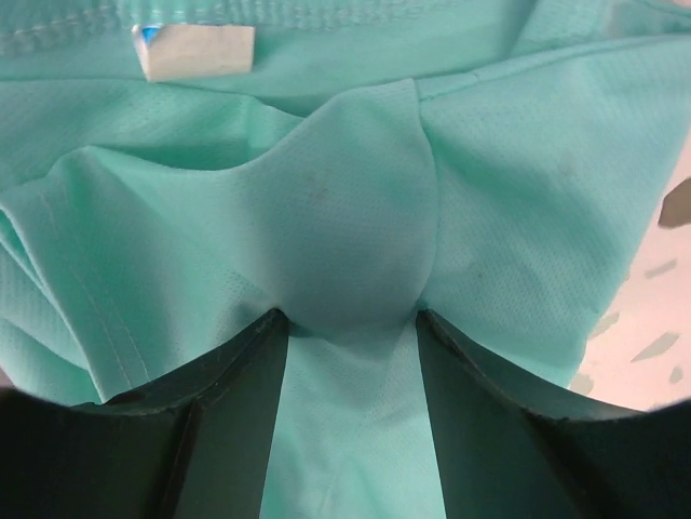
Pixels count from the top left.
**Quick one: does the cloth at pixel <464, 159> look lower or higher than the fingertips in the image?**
Higher.

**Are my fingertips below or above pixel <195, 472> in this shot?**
Above.

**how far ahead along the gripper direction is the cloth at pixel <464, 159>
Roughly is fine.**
21 millimetres.

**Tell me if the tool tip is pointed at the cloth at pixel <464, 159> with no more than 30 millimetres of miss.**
No.

